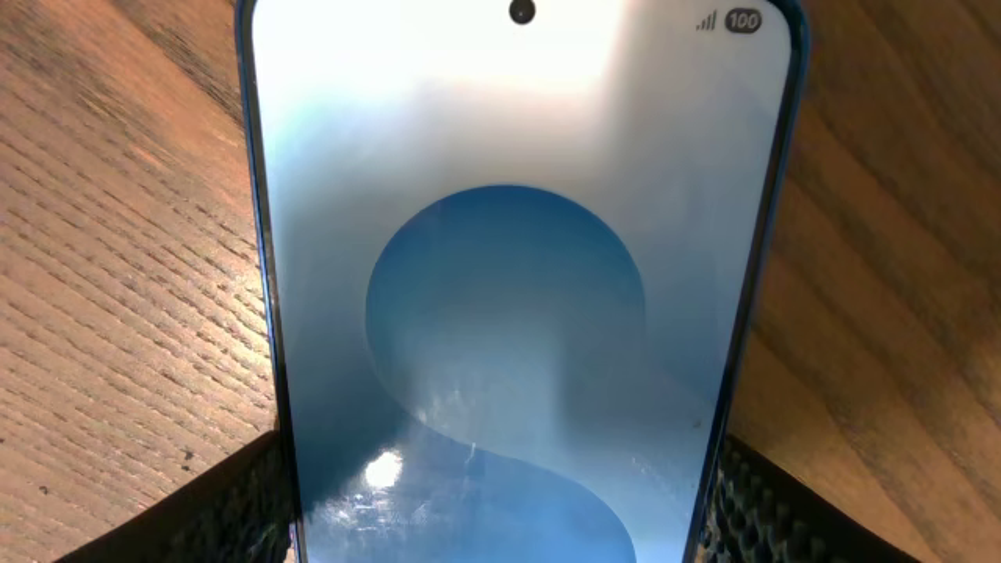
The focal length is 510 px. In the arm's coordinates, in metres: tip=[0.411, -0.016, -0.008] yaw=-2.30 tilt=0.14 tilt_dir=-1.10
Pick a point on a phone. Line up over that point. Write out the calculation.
Phone: pixel (516, 315)
Spot straight below the gripper: (499, 462)
Error right in the picture ~ 0.002 m
Error up in the picture ~ 0.032 m
Picture right, in the arm's axes = (cos(yaw), sin(yaw)) = (cos(-2.30), sin(-2.30)) = (-0.666, -0.746)
Picture up, in the arm's axes = (-sin(yaw), cos(yaw)) = (0.746, -0.666)
Move = error right * picture right + error up * picture up = 0.002 * (-0.666, -0.746) + 0.032 * (0.746, -0.666) = (0.023, -0.023) m
Target = tip + move = (0.411, -0.016) + (0.023, -0.023) = (0.434, -0.039) m
Length of the move = sqrt(0.023**2 + (-0.023)**2) = 0.033 m
Lined up before moving (within 0.02 m)? 0.033 >= 0.02, so no
